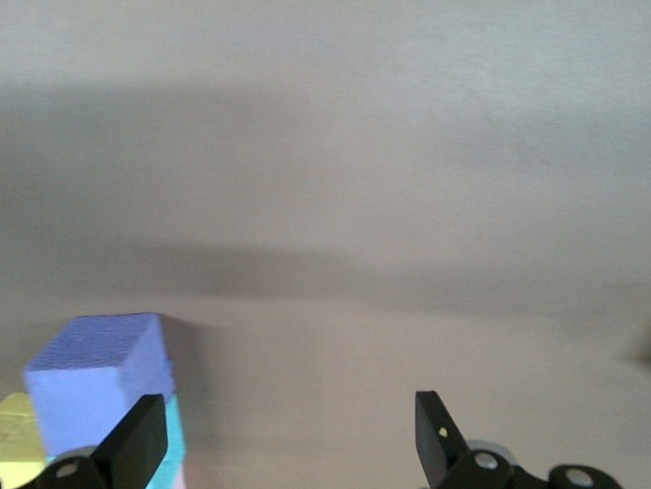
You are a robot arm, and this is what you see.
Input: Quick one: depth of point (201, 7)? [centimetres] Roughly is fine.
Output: 22
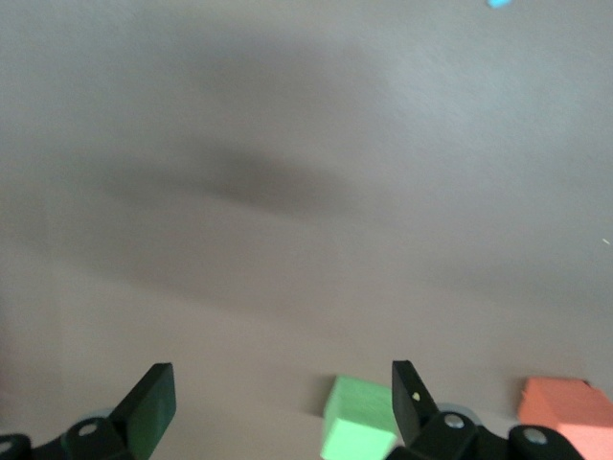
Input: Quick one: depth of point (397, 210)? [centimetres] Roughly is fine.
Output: 33
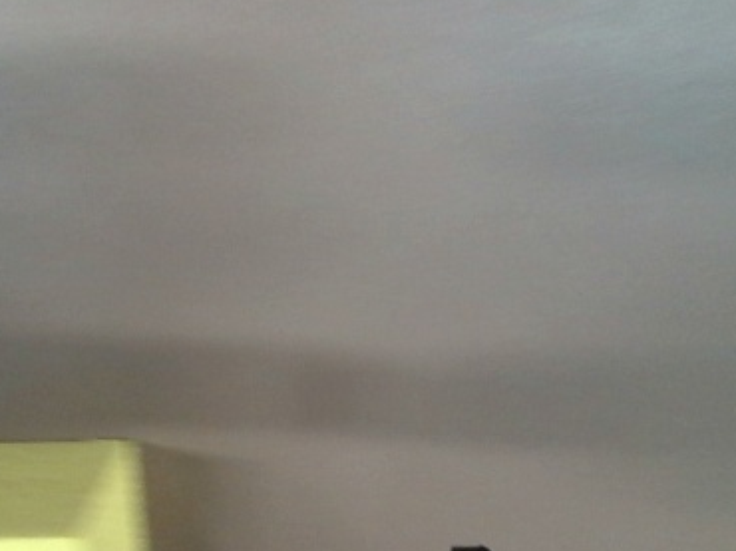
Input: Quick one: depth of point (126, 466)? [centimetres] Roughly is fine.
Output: 26
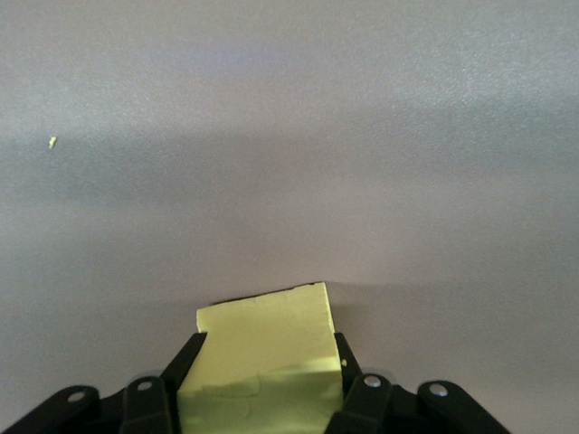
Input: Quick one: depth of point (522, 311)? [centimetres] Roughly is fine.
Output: 17
